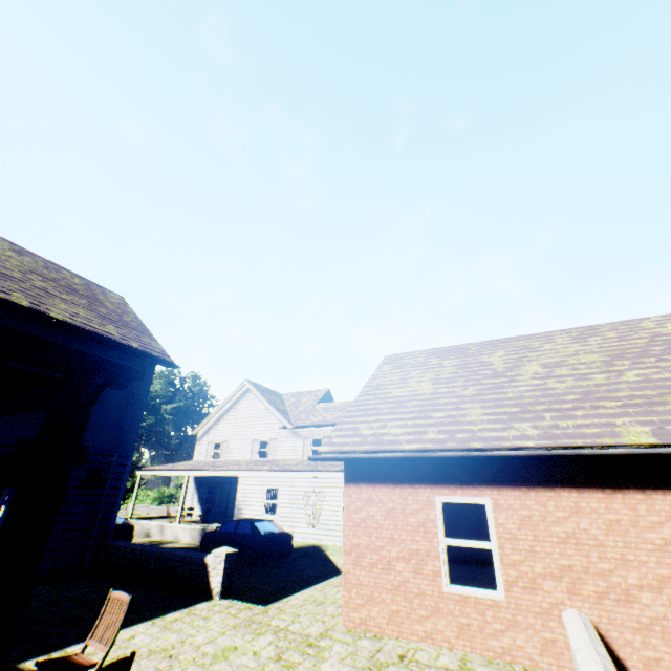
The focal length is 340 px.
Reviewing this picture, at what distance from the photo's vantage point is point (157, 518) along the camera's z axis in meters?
26.0

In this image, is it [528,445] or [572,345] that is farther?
[572,345]

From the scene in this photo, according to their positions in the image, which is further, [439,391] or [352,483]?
[439,391]

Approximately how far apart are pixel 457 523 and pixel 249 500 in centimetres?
1195

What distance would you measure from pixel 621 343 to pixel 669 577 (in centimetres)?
629

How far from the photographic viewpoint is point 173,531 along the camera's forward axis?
19.9 m

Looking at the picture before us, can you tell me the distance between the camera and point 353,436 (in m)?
8.38

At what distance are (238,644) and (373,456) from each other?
3.98m

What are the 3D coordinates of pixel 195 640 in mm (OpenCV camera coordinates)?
(-2459, 5351, 5895)

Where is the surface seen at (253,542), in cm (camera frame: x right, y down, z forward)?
(-351, 883, 1431)

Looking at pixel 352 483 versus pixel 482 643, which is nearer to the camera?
pixel 482 643

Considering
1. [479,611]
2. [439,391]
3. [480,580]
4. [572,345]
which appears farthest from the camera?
[480,580]

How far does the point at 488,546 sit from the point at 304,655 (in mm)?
3651

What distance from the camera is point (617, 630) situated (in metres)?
5.09

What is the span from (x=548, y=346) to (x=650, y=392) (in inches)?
151

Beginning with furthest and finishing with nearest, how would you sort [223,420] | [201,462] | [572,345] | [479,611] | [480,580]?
[223,420] → [201,462] → [480,580] → [572,345] → [479,611]

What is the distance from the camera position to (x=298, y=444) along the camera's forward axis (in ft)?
84.7

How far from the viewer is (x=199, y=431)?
31.0 m

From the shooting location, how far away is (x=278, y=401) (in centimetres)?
3072

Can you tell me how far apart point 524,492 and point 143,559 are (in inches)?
401

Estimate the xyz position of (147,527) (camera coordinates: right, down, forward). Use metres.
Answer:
(-11.73, 11.99, 20.91)

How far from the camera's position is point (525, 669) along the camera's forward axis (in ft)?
17.2

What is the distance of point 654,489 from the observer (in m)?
5.49
